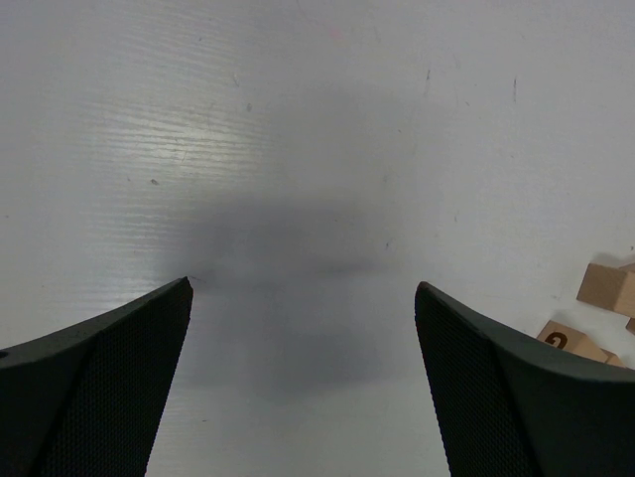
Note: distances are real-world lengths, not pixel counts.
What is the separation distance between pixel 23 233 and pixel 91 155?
5.2 cm

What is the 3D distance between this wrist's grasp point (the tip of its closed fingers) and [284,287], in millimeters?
85

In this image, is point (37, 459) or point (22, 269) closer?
point (37, 459)

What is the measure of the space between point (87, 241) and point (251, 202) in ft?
0.291

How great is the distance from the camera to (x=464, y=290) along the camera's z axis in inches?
10.35

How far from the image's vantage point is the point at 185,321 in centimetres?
14.4

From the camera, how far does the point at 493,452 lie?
0.082m

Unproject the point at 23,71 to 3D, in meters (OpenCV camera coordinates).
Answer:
(-0.142, -0.083, 0.187)

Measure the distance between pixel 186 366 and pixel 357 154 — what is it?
0.160m

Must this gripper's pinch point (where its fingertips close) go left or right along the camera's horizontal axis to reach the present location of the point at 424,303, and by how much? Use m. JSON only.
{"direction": "right", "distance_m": 0.044}

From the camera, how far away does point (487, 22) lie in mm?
242

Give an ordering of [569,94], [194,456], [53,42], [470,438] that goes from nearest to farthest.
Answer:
[470,438] → [53,42] → [194,456] → [569,94]

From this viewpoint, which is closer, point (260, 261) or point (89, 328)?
point (89, 328)

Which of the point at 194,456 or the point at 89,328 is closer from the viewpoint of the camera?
the point at 89,328

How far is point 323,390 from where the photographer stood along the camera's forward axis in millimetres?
247

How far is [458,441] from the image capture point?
0.334 feet

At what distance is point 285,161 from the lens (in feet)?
0.732

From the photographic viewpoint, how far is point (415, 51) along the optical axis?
233 mm

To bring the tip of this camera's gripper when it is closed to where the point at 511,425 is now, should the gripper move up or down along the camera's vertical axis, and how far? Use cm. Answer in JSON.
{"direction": "down", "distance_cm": 1.8}

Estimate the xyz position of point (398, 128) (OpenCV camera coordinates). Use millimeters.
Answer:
(50, -69, 237)

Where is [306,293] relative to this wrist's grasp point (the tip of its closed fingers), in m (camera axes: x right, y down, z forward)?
(0.000, 0.014, 0.087)

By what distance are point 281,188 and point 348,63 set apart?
83 millimetres

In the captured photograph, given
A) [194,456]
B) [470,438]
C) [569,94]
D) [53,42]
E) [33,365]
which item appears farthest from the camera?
[569,94]

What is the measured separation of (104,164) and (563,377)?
21.4 cm

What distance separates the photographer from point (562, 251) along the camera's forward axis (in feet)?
0.916

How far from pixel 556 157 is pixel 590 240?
71mm

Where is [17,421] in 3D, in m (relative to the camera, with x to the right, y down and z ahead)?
(-0.050, 0.030, 0.064)
